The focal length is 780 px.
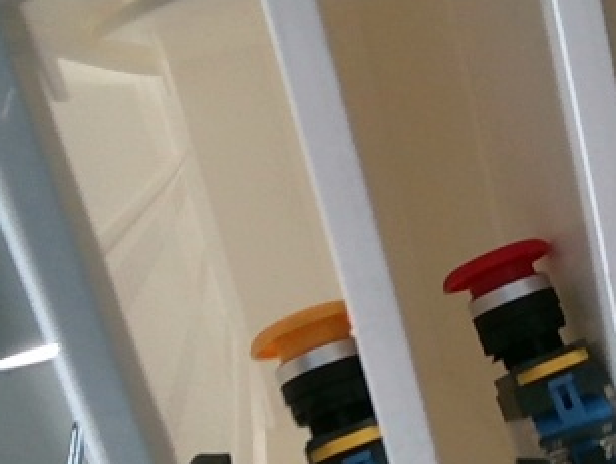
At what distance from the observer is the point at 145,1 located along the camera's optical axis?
199 mm

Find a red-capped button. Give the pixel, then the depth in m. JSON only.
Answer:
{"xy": [528, 340], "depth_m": 0.241}

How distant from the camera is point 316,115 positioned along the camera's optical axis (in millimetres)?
179

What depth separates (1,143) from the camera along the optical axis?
0.170m

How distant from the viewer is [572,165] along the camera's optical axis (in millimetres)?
199

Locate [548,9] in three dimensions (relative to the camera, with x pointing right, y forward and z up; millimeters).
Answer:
(59, 184, 55)

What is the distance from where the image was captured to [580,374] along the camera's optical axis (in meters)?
0.232

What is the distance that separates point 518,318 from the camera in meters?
0.242

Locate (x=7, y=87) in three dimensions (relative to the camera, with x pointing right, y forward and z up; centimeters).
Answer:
(-6.1, 16.8, 3.0)

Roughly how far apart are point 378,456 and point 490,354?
2.30 inches

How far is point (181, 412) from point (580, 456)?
0.412 ft

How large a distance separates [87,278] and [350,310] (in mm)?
60

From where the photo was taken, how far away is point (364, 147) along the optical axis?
18.8 cm

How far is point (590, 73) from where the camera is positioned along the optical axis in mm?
183

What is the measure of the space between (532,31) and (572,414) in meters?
0.115
